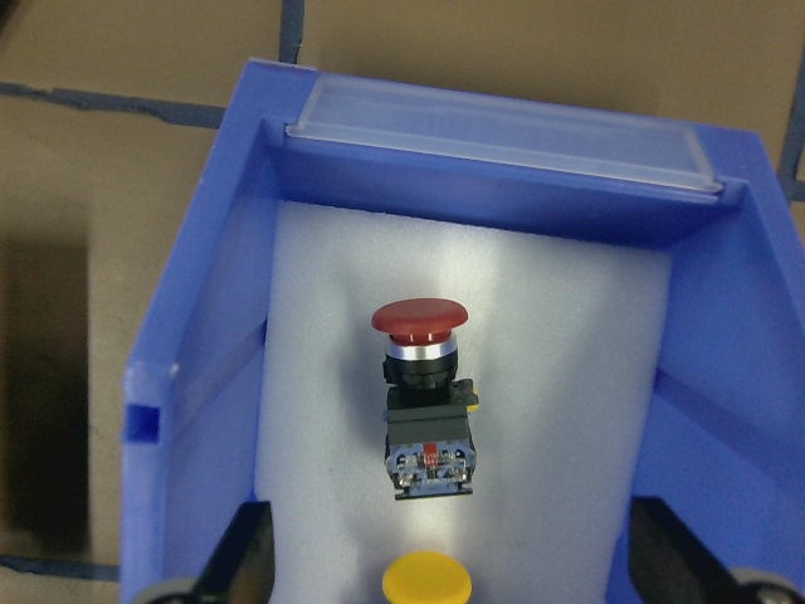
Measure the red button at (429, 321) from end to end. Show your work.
Real size: about 3.6 cm
Endpoints: (371, 321), (464, 321)
Apparent size = 464 - 371 = 93 px
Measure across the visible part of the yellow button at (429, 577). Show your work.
Real size: about 3.8 cm
Endpoints: (384, 577), (469, 577)
Apparent size = 469 - 384 = 85 px
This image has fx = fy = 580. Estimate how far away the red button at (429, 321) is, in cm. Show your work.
Depth = focal length * real size / apparent size = 580 * 3.6 / 93 = 22.5 cm
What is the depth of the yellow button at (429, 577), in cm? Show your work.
Depth = focal length * real size / apparent size = 580 * 3.8 / 85 = 25.9 cm
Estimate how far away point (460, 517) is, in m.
0.272
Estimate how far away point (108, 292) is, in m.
0.284
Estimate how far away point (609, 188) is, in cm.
21.2
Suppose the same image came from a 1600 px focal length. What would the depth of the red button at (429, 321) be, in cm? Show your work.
Depth = focal length * real size / apparent size = 1600 * 3.6 / 93 = 61.9 cm
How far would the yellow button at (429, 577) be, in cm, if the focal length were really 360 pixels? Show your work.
Depth = focal length * real size / apparent size = 360 * 3.8 / 85 = 16.1 cm
